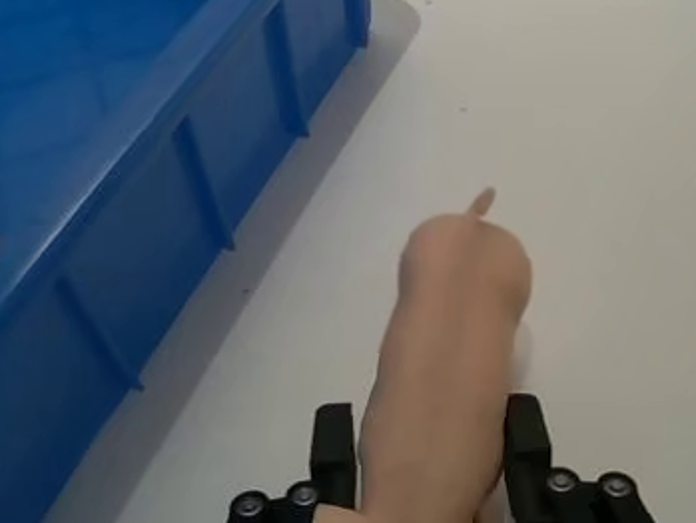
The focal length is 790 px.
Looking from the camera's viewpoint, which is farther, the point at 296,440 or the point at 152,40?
the point at 152,40

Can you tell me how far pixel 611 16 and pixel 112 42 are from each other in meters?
0.18

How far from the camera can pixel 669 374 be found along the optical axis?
19.8cm

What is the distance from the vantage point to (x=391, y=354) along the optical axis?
16.3cm

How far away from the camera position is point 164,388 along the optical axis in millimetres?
205

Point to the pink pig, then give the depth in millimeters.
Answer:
(447, 326), 161 millimeters

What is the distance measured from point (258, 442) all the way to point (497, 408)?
6.2 cm

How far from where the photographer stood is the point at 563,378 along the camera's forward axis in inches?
7.85

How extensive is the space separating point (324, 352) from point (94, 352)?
5.8cm

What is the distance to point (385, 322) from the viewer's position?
8.35 inches

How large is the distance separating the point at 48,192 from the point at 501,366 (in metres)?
0.10

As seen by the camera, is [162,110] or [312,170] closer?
[162,110]

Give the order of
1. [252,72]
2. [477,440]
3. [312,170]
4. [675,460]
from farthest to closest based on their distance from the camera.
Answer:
[312,170]
[252,72]
[675,460]
[477,440]

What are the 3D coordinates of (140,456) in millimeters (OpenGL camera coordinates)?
(-50, -47, -195)

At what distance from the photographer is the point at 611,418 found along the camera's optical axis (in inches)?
7.58

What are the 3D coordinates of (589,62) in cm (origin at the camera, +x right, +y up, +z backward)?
(8.4, 6.9, -26.5)

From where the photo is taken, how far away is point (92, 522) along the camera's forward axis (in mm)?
187

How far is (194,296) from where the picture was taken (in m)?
0.22
